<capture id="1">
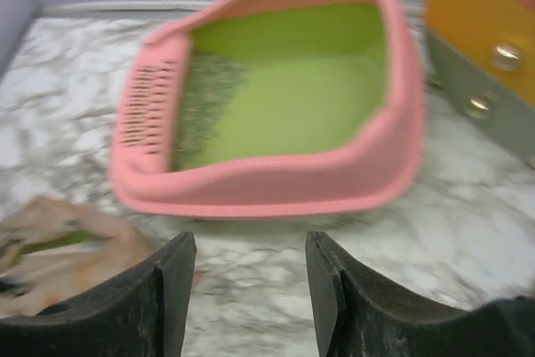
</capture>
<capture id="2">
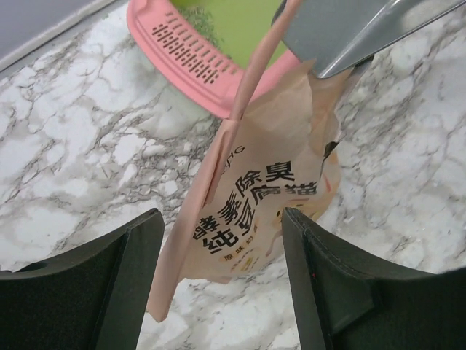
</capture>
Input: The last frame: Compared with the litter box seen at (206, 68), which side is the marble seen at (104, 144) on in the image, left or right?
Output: Left.
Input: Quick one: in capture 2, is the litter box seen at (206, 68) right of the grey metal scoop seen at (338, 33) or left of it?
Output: Left.
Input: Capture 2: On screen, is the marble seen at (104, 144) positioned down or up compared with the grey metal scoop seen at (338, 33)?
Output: Down.
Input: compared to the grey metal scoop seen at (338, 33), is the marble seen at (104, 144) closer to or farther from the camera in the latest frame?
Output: Farther.
